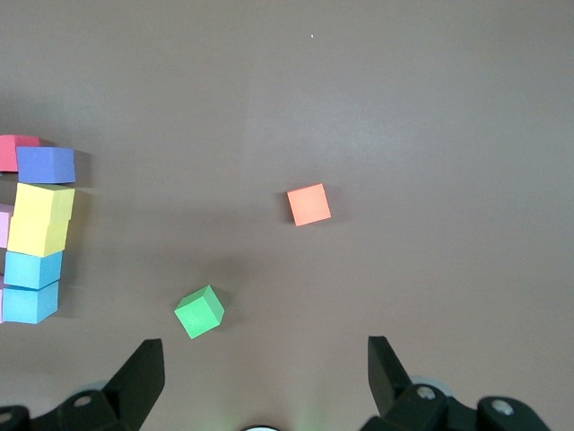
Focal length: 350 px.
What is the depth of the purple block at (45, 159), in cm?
58.3
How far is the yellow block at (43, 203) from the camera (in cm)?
60.5
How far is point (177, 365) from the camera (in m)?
0.697
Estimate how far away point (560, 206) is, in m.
0.664
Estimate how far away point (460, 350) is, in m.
0.706
